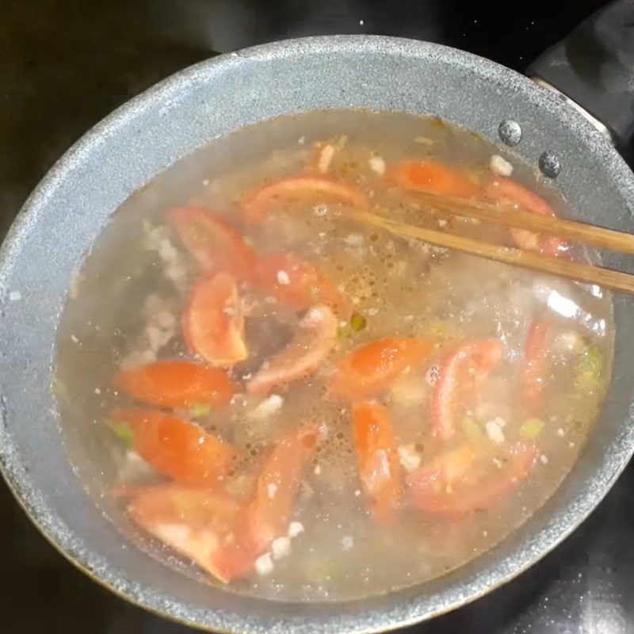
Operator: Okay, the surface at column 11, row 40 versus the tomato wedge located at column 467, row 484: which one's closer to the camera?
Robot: the tomato wedge located at column 467, row 484
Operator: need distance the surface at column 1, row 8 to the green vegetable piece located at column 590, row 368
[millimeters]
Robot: 380 mm
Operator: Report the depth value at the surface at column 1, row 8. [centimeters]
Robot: 69.5 cm
